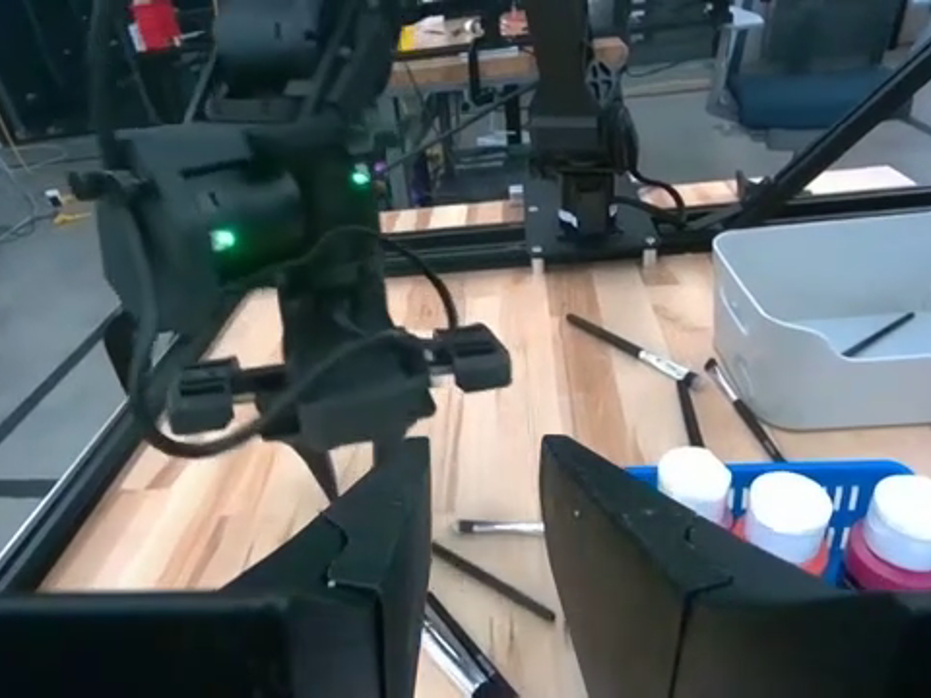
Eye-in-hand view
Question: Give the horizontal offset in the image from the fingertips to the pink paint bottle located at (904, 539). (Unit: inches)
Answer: The lateral offset of the pink paint bottle located at (904, 539) from the gripper fingertips is 6.0 inches to the right.

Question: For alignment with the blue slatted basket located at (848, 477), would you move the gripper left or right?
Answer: With the gripper as reference, the blue slatted basket located at (848, 477) sits to the right.

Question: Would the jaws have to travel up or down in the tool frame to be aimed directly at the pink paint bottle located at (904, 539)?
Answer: To aim directly at the pink paint bottle located at (904, 539), the end effector must shift, in its own frame, down.

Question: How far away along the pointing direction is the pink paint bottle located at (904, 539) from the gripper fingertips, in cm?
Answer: Along the gripper's pointing direction, the pink paint bottle located at (904, 539) lies ahead of the fingertips by 8.5 centimetres.

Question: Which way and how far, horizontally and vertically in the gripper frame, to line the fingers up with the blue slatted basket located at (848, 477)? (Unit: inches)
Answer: The in-plane displacement from the gripper axis to the blue slatted basket located at (848, 477) amounts to 7.3 inches to the right and 3.9 inches down.

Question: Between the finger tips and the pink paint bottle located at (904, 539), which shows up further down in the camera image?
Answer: In the camera image, the pink paint bottle located at (904, 539) appears further down.

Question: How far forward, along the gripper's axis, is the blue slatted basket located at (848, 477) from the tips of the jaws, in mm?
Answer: The forward offset of the blue slatted basket located at (848, 477) from the gripper's fingertips along the gripper's axis is 161 millimetres.

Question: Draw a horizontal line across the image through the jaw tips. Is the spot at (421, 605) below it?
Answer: Yes.

